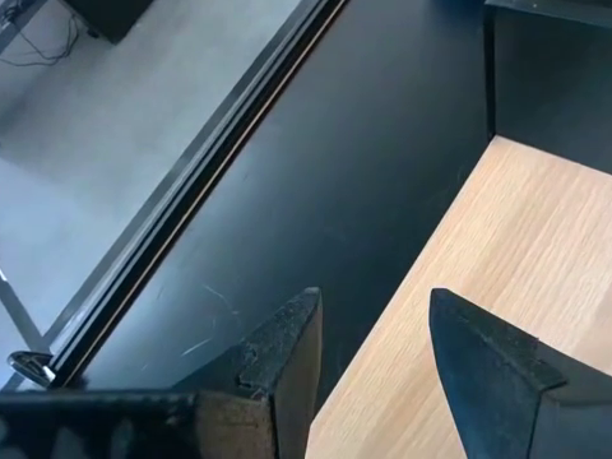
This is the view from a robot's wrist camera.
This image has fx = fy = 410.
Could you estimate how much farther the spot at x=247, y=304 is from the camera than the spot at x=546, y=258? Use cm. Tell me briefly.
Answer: Close to 14.7 centimeters.
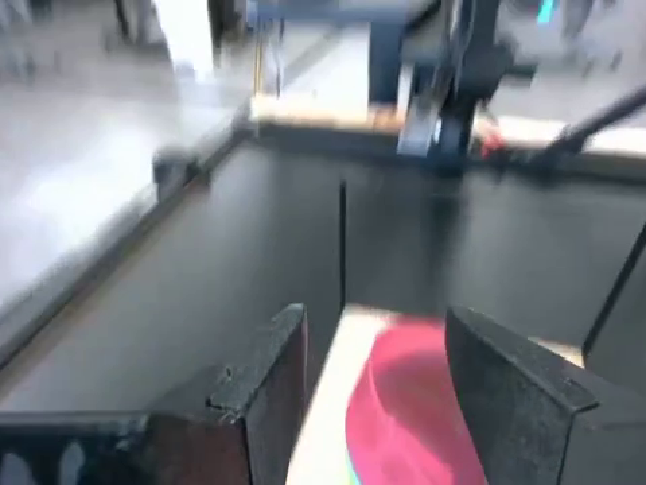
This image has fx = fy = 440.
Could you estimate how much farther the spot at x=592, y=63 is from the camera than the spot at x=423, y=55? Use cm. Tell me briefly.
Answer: Close to 240.1 centimeters.
